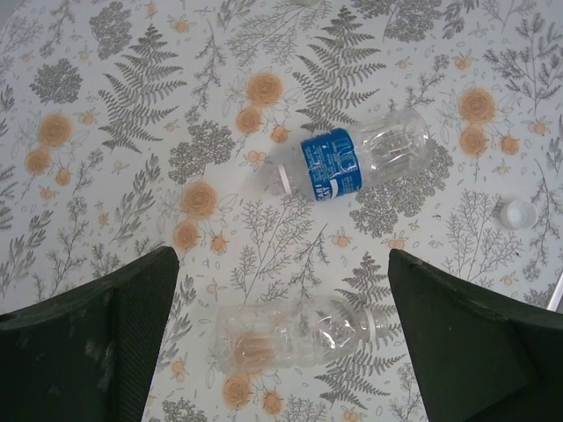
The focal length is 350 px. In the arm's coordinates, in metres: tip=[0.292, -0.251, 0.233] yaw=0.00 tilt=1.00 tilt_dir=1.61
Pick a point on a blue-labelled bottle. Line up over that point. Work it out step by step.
Blue-labelled bottle: pixel (347, 163)
Going straight down, the gripper lands at: (296, 256)
Offset right in the image ≈ 0.050 m
Offset up in the image ≈ 0.085 m
Image right, in the arm's axes = (cos(yaw), sin(yaw)) = (cos(0.00), sin(0.00)) = (1.000, 0.000)
Image up, in the arm's axes = (-sin(yaw), cos(yaw)) = (0.000, 1.000)
Move = offset right * image right + offset up * image up = 0.050 * (1.000, 0.000) + 0.085 * (0.000, 1.000) = (0.050, 0.085) m
Target = tip + move = (0.292, -0.251) + (0.050, 0.085) = (0.342, -0.166) m
Distance to move = sqrt(0.050^2 + 0.085^2) = 0.099 m
Already lined up (within 0.02 m)? 0.099 >= 0.02, so no
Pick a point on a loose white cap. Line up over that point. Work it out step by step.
Loose white cap: pixel (518, 213)
Going straight down, the gripper lands at: (296, 256)
Offset right in the image ≈ 0.230 m
Offset up in the image ≈ 0.043 m
Image right, in the arm's axes = (cos(yaw), sin(yaw)) = (cos(0.00), sin(0.00)) = (1.000, 0.000)
Image up, in the arm's axes = (-sin(yaw), cos(yaw)) = (0.000, 1.000)
Move = offset right * image right + offset up * image up = 0.230 * (1.000, 0.000) + 0.043 * (0.000, 1.000) = (0.230, 0.043) m
Target = tip + move = (0.292, -0.251) + (0.230, 0.043) = (0.522, -0.208) m
Distance to move = sqrt(0.230^2 + 0.043^2) = 0.234 m
Already lined up (within 0.02 m)? 0.234 >= 0.02, so no
